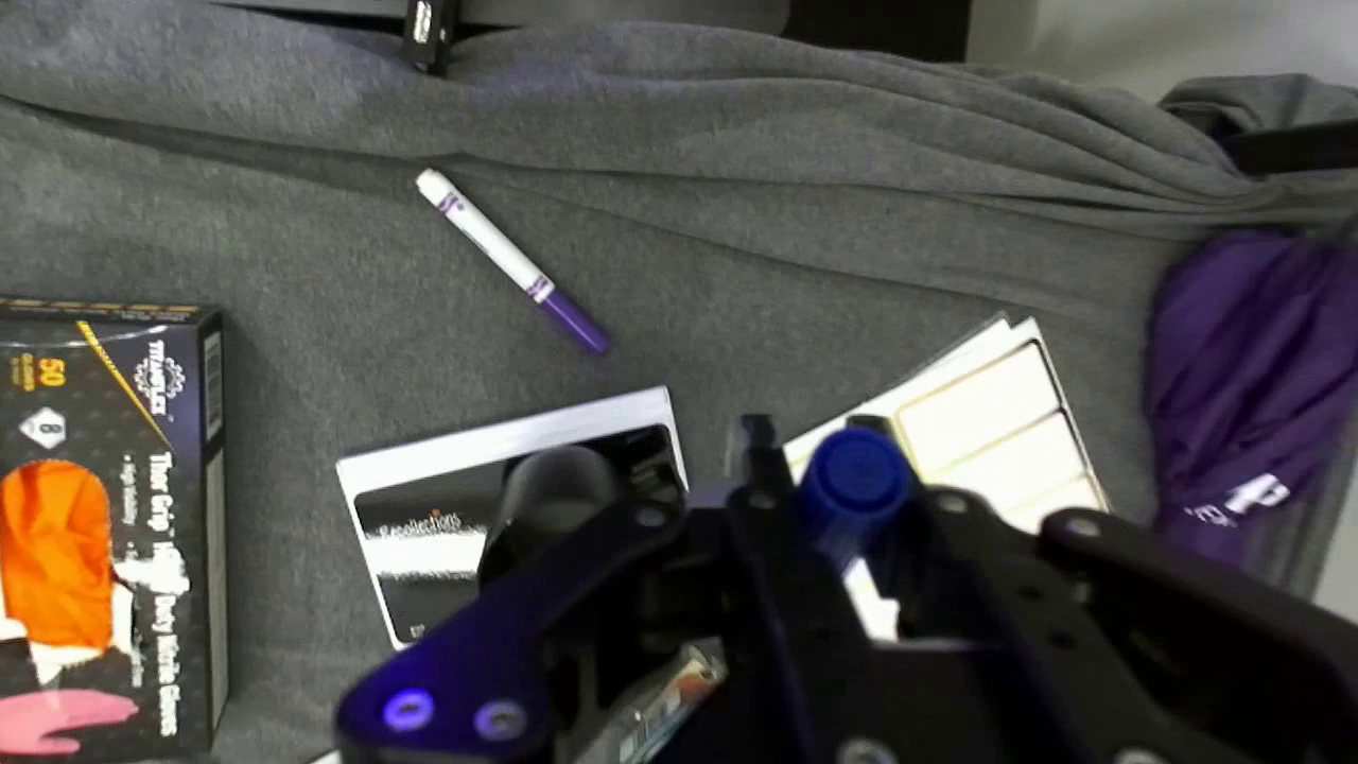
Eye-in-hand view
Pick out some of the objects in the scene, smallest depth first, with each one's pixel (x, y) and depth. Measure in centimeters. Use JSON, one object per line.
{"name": "purple marker", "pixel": [434, 186], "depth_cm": 41.7}
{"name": "purple fabric bag", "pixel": [1252, 379], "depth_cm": 43.8}
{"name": "black and white package", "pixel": [424, 513], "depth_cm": 45.4}

